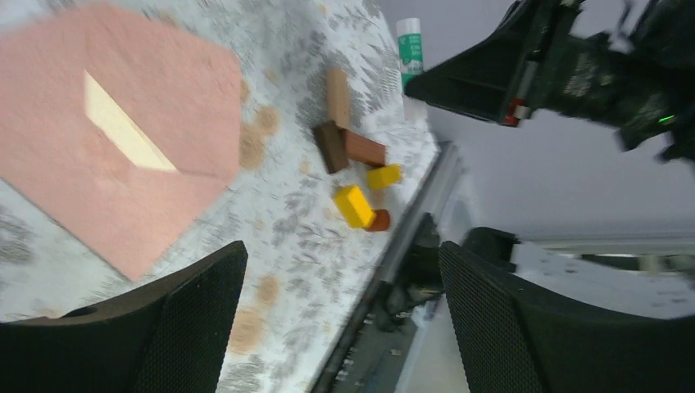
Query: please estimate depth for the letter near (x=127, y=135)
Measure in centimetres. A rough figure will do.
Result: 26 centimetres
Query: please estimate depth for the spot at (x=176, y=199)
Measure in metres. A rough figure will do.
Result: 0.28 metres
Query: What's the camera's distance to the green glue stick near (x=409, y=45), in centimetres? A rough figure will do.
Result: 28 centimetres
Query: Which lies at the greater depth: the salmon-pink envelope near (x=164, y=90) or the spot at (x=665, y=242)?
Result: the spot at (x=665, y=242)
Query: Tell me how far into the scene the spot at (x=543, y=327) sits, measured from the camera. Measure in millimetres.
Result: 72 millimetres
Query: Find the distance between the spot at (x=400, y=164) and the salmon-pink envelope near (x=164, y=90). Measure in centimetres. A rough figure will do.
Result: 37 centimetres
